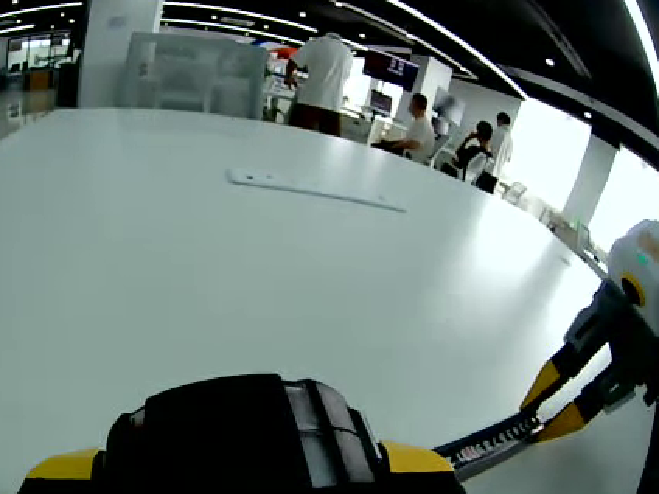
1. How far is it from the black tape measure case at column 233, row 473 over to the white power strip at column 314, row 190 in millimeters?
About 434 mm.
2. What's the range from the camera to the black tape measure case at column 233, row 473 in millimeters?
About 53 mm.
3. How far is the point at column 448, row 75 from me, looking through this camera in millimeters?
About 5677 mm.
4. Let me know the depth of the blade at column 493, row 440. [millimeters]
About 177 mm.
